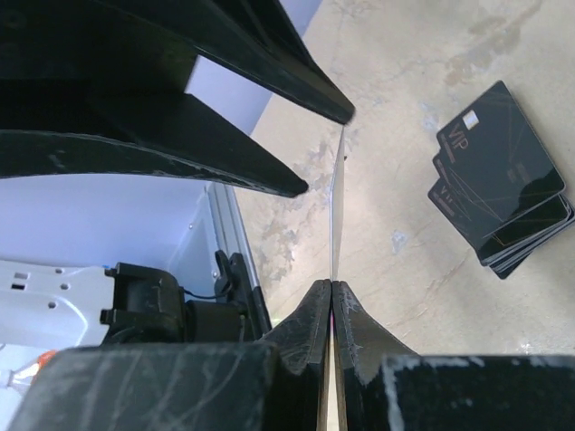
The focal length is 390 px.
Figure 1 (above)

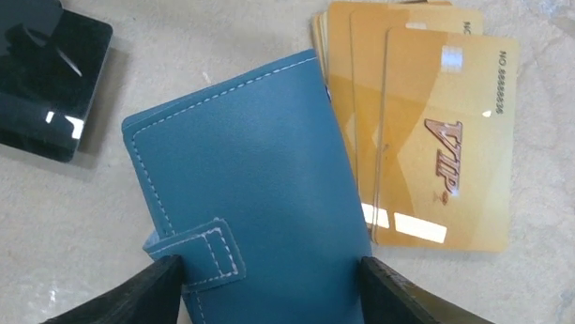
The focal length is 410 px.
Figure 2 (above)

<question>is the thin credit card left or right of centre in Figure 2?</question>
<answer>right</answer>
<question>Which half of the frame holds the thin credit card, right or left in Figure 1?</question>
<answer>right</answer>
